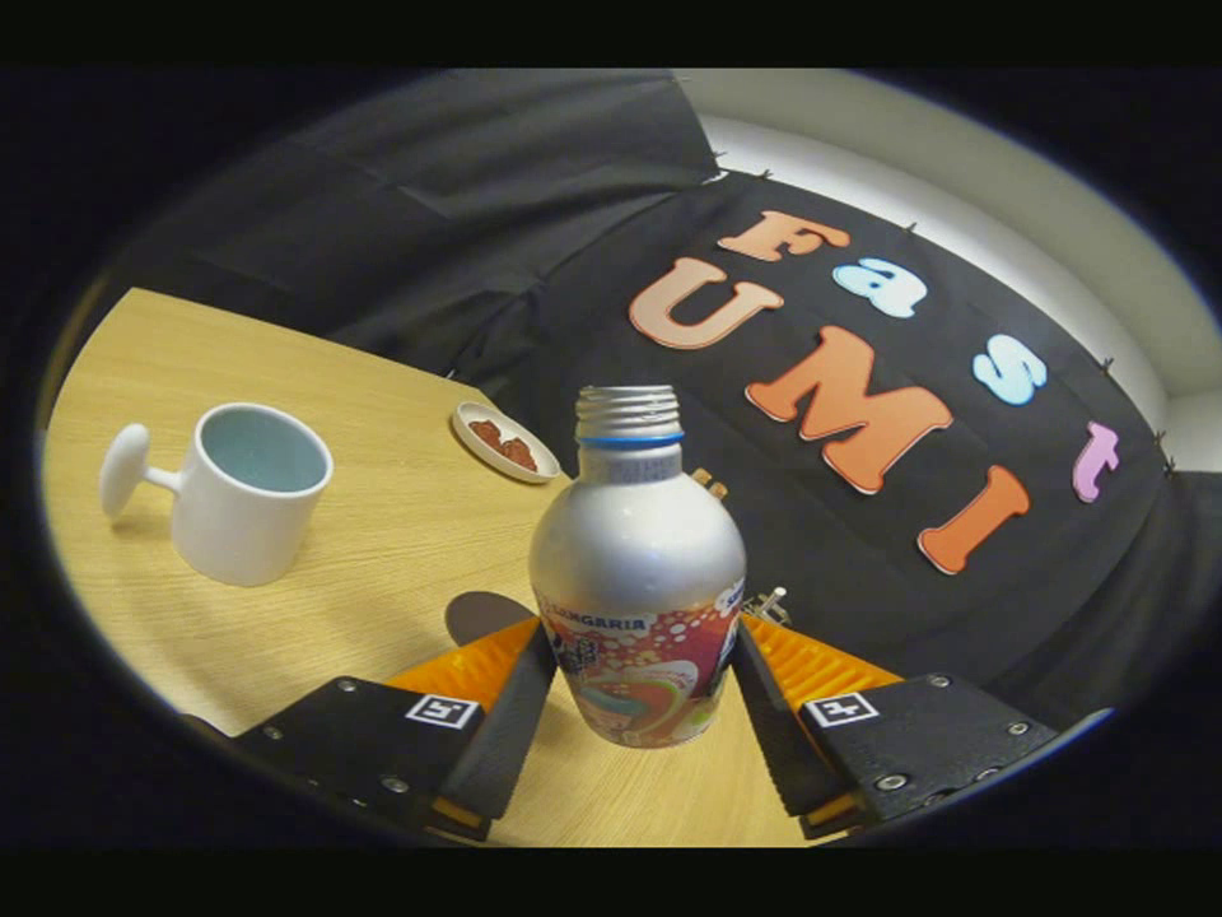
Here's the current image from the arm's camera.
Of the small white dish near (504, 442) and the wooden table near (379, 561), the more remote from the camera is the small white dish.
distance from the small white dish near (504, 442) to the wooden table near (379, 561) is roughly 390 mm
To grasp the silver bottle near (637, 561), the gripper must open about 61 mm.
The z-distance from the camera to the silver bottle near (637, 561) is 101 mm.
